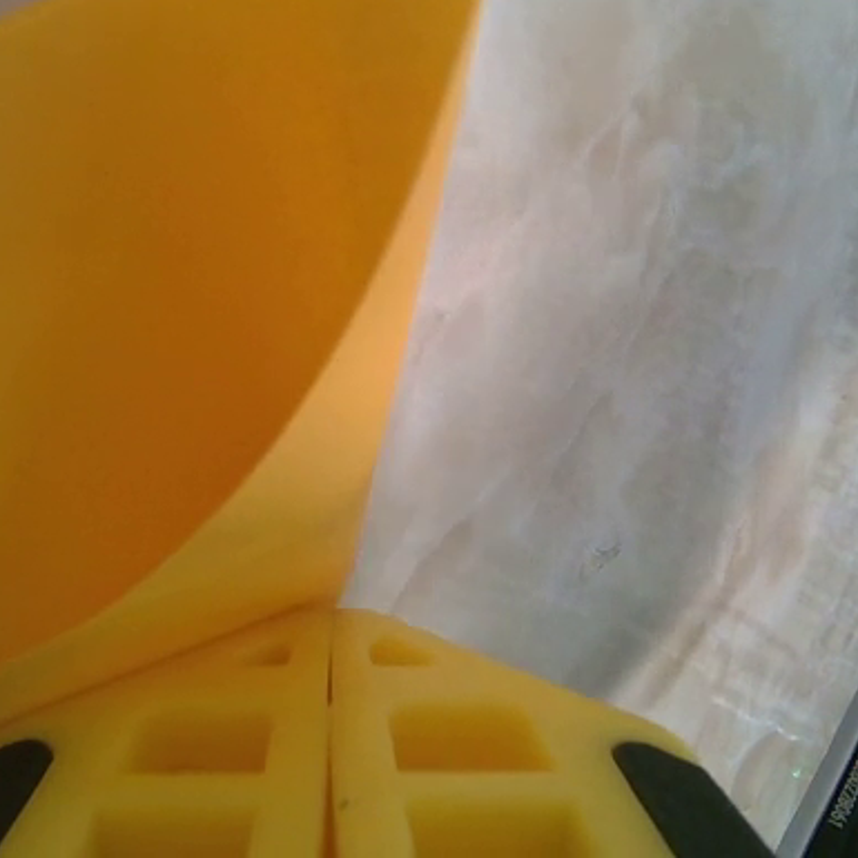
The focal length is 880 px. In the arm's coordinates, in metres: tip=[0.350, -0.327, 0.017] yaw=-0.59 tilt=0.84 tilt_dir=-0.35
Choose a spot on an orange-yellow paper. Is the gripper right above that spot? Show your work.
Orange-yellow paper: at (12, 362)
Spot straight below the gripper: (312, 640)
Gap right in the picture ≈ -0.031 m
Gap up in the picture ≈ 0.038 m
Picture right, in the arm's axes = (cos(yaw), sin(yaw)) = (cos(-0.59), sin(-0.59)) = (0.831, -0.556)
Picture up, in the arm's axes = (-sin(yaw), cos(yaw)) = (0.556, 0.831)
Move = gap right * picture right + gap up * picture up = -0.031 * (0.831, -0.556) + 0.038 * (0.556, 0.831) = (-0.005, 0.049) m
Target = tip + move = (0.350, -0.327) + (-0.005, 0.049) = (0.345, -0.278) m
Distance to move = sqrt((-0.005)^2 + 0.049^2) = 0.049 m
Lined up (within 0.02 m)? 0.049 >= 0.02, so no
